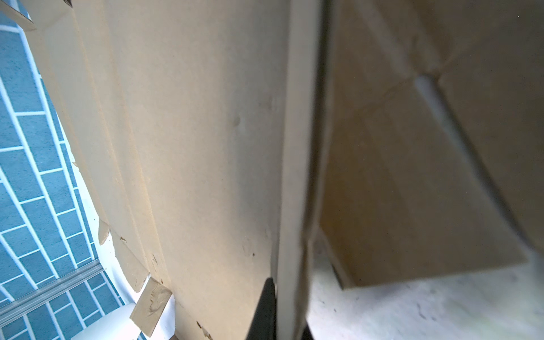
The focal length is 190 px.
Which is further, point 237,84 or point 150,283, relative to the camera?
point 150,283

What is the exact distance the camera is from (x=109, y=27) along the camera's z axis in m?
0.129

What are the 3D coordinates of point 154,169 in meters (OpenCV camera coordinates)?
(-0.096, -0.006, 0.150)

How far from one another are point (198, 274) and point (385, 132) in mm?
165

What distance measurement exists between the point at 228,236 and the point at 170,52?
0.326ft

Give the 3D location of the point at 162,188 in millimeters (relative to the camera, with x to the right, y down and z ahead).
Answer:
(-91, 8, 153)

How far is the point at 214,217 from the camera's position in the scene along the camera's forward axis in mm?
121

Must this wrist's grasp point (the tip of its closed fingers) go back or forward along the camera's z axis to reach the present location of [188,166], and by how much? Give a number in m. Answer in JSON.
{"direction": "forward", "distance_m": 0.025}

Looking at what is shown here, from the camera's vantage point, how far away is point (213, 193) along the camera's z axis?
11.4 centimetres

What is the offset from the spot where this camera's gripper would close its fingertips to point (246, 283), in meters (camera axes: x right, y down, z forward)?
(-0.018, 0.013, 0.029)

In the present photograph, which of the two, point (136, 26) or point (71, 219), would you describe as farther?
point (71, 219)

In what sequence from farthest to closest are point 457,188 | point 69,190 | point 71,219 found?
1. point 71,219
2. point 69,190
3. point 457,188

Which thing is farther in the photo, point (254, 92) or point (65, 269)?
point (65, 269)

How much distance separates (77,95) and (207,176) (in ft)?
0.699

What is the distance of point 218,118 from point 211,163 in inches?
1.00

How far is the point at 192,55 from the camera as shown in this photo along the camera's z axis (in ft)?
0.292

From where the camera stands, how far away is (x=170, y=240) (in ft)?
0.566

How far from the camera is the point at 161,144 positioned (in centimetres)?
13.2

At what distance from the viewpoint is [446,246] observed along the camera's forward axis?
0.061 m

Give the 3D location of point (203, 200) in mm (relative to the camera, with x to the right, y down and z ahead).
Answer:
(-47, 13, 122)

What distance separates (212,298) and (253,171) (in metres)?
0.122

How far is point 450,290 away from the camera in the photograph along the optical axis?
0.065 m

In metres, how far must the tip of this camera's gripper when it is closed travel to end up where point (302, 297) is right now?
0.015

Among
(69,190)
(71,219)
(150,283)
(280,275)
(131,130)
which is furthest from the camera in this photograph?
(71,219)

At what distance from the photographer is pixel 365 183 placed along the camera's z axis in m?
0.068

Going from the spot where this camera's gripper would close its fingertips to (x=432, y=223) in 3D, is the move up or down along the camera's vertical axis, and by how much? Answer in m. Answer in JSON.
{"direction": "up", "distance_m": 0.037}

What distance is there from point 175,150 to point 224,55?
0.069 metres
